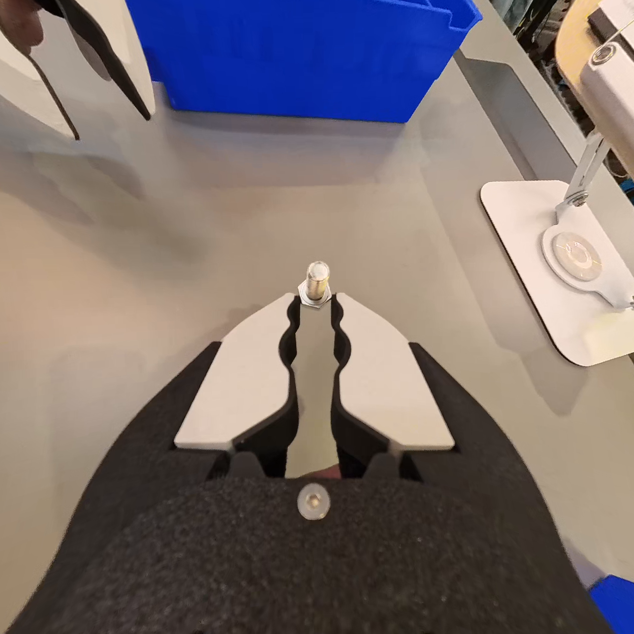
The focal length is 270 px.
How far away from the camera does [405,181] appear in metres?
0.295

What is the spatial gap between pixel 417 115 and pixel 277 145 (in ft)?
0.665

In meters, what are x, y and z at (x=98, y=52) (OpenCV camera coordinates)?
(-0.107, -0.129, 0.130)

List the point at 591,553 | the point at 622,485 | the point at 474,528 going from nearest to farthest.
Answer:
the point at 474,528 < the point at 591,553 < the point at 622,485

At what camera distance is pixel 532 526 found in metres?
0.049

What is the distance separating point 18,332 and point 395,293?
272mm

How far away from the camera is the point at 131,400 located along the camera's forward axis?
169 millimetres

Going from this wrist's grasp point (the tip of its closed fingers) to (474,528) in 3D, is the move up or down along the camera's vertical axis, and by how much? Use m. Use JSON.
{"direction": "down", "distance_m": 0.046}

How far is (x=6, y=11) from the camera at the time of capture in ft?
0.457

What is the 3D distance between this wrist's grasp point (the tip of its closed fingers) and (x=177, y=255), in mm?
133

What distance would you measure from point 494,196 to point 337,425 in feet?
1.184

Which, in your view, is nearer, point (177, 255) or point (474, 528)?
point (474, 528)

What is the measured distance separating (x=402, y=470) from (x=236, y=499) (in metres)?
0.038

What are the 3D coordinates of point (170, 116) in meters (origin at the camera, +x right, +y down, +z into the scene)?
(-0.139, -0.190, 0.253)

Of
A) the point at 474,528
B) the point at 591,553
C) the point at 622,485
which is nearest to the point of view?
the point at 474,528

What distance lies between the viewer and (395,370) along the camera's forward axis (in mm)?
83

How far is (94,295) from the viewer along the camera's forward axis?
18.5 cm

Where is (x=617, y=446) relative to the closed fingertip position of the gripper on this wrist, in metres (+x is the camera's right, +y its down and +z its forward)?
(0.270, 0.126, 0.095)

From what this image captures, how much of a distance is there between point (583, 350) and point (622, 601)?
0.188 meters

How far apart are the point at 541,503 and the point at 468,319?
0.224 meters

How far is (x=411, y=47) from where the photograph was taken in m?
0.244

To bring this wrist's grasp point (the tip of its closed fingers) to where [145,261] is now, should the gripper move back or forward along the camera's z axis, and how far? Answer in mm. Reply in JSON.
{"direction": "forward", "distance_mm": 58}

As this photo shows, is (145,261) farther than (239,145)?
No

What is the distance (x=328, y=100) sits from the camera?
0.915 feet

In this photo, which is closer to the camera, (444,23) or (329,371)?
(329,371)

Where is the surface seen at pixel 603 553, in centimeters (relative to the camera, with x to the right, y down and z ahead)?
(21.8, 18.0, 20.3)

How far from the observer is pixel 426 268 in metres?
0.260
